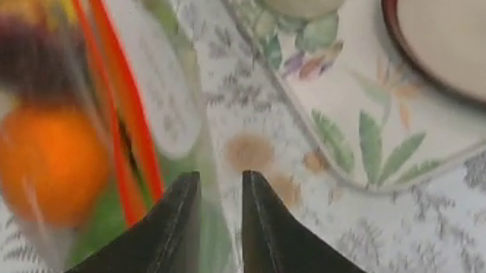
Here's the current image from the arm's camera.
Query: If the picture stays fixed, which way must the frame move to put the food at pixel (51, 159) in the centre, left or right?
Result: left
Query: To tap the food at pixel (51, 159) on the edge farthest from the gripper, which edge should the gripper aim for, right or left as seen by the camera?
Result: left
